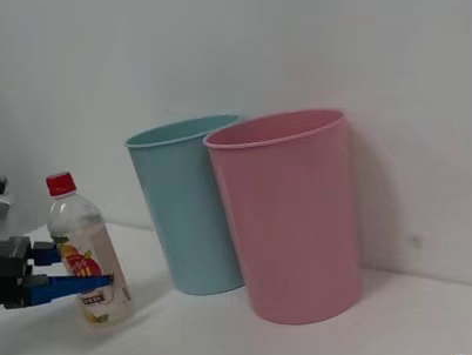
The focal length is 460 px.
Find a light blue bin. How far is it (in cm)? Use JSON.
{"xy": [189, 205], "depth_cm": 59.0}
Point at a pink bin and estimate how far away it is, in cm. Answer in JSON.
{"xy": [292, 218], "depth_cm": 48.5}
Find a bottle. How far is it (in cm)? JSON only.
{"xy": [88, 258], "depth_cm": 58.6}
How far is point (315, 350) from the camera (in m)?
0.500
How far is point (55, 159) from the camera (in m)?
1.041
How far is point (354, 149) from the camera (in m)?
0.576
